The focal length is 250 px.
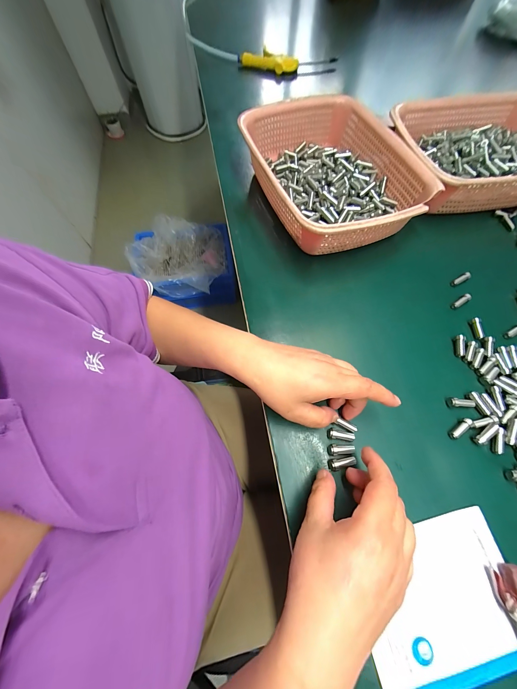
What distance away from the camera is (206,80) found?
2.041ft

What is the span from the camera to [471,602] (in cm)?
21.9

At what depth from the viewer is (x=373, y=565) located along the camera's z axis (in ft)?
0.53

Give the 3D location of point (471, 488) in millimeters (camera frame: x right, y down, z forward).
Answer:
(215, 145, 254)

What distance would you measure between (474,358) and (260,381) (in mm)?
270

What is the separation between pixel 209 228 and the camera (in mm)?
1103

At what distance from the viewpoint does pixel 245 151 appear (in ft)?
1.54

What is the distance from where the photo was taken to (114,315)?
0.770ft

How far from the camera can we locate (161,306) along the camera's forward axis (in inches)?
12.30

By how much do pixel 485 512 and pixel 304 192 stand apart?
45.9 cm

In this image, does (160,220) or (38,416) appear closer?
(38,416)

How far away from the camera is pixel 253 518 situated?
39.3cm

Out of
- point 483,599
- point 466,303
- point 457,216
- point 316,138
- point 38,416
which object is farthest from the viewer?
point 316,138

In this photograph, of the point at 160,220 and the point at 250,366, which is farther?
the point at 160,220

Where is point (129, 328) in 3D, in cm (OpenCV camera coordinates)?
(-12.8, -1.6, 25.0)

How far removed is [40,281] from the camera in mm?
178

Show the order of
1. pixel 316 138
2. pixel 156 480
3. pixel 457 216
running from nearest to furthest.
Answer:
pixel 156 480, pixel 457 216, pixel 316 138

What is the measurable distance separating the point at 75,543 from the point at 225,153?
24.24 inches

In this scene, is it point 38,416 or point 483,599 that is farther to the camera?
point 483,599

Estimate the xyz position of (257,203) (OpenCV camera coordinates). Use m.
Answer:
(-0.001, -0.250, 0.445)

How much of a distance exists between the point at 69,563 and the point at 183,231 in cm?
115.3

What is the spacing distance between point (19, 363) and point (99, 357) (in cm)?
4.8
